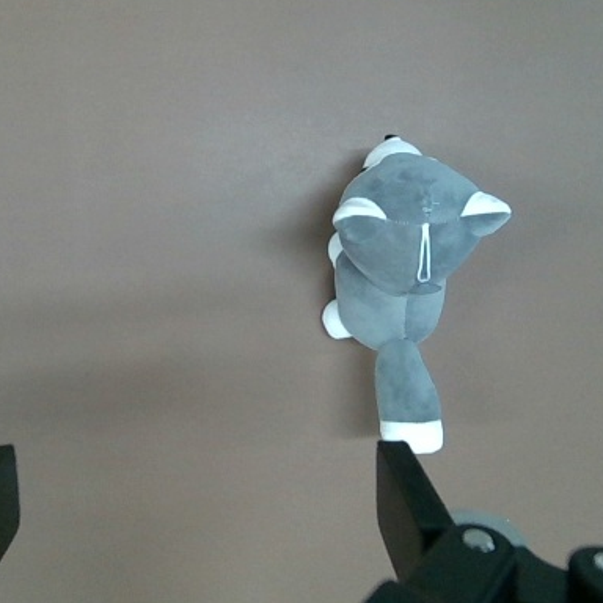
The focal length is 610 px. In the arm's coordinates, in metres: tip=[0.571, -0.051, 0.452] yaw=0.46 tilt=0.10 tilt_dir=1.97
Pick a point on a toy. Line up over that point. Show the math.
Toy: pixel (410, 220)
Going straight down, the gripper lands at: (221, 283)
Error right in the image ≈ 0.148 m
Error up in the image ≈ 0.060 m
Image right, in the arm's axes = (cos(yaw), sin(yaw)) = (cos(0.46), sin(0.46)) = (0.896, 0.444)
Image up, in the arm's axes = (-sin(yaw), cos(yaw)) = (-0.444, 0.896)
Move = error right × image right + error up × image up = 0.148 × (0.896, 0.444) + 0.060 × (-0.444, 0.896) = (0.106, 0.119) m
New position = tip + move = (0.571, -0.051) + (0.106, 0.119) = (0.677, 0.068) m
Length of the move = √(0.106² + 0.119²) = 0.159 m
Already lined up (within 0.02 m)? 0.159 ≥ 0.02, so no
